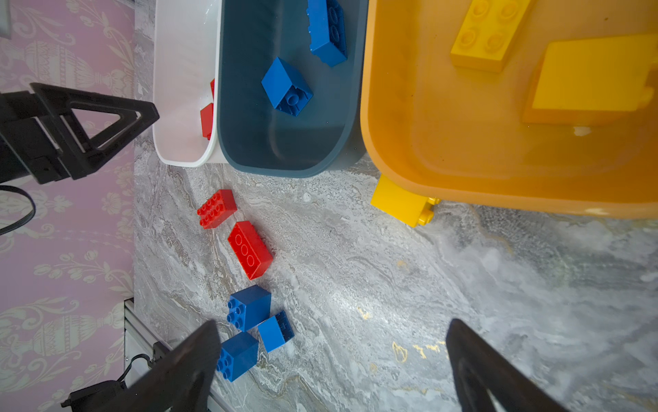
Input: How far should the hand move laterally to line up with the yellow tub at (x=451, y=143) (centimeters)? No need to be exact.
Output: Right by 9 centimeters.
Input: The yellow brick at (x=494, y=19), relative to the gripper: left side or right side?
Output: Right.
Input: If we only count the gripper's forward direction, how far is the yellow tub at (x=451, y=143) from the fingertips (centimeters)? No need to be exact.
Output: Around 11 centimeters.
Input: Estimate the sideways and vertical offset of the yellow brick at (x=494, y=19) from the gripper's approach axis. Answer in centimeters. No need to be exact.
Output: Right by 10 centimeters; up by 12 centimeters.
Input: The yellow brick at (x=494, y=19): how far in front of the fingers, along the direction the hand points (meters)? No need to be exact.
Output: Around 0.11 meters.
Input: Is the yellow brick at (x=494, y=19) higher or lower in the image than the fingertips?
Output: Higher.
